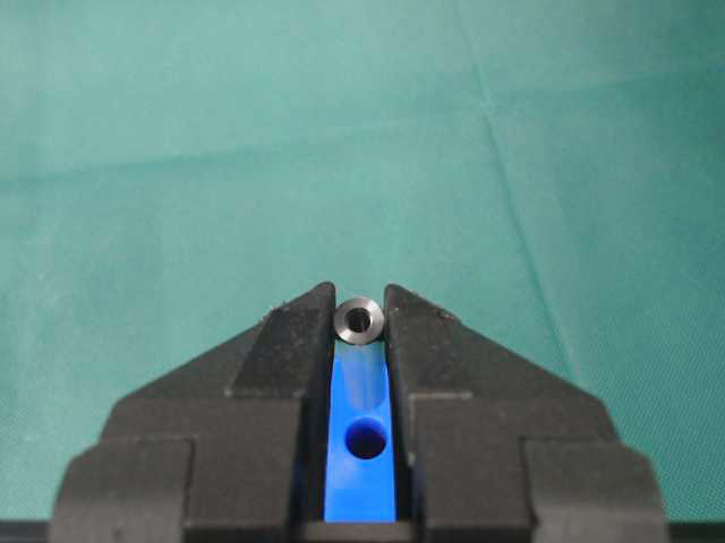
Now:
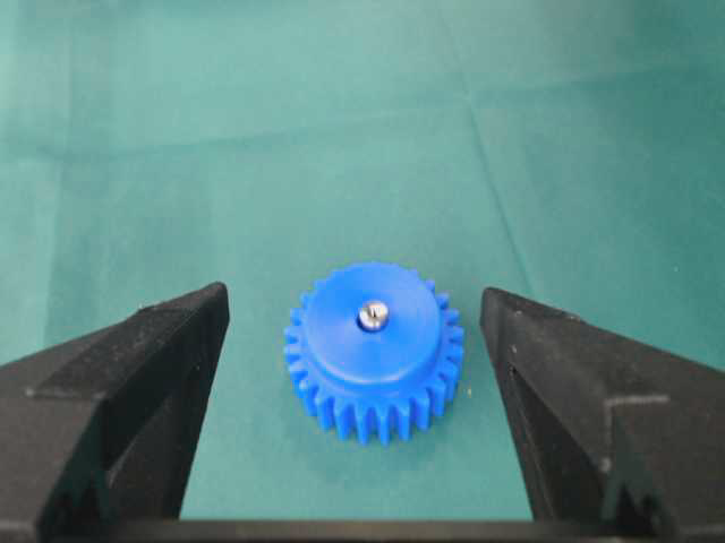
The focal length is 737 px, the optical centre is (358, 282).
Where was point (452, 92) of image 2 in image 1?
[464, 95]
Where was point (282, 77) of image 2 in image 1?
[255, 75]
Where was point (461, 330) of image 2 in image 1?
hidden
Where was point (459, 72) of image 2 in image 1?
[472, 70]
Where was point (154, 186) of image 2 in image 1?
[95, 218]
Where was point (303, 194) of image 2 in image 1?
[280, 229]
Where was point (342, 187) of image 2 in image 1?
[329, 221]
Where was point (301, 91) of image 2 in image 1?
[279, 93]
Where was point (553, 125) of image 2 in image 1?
[589, 139]
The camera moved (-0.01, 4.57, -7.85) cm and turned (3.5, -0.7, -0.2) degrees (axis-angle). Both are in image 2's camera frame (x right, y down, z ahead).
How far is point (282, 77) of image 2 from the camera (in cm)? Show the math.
Match in image 1: (255, 75)
Lens distortion: small
Corrected for the turn = (255, 75) rotated by (-3.5, 0.7, 0.2) degrees = (266, 123)
Disparity in y = 123 - 77 = 46 px
Pixels from centre = 123 - 282 = -159 px
Depth = (focal length × move down - pixels from centre × move ahead) / disparity = (737 × 4.57 - (-159) × (-7.85)) / 46 = (3368.09 - 1248.15) / 46 = 2119.94 / 46 = 46.1 cm
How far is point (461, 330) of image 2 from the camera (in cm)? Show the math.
Match in image 1: hidden, so can't triangulate
Depth ≈ 32.4 cm
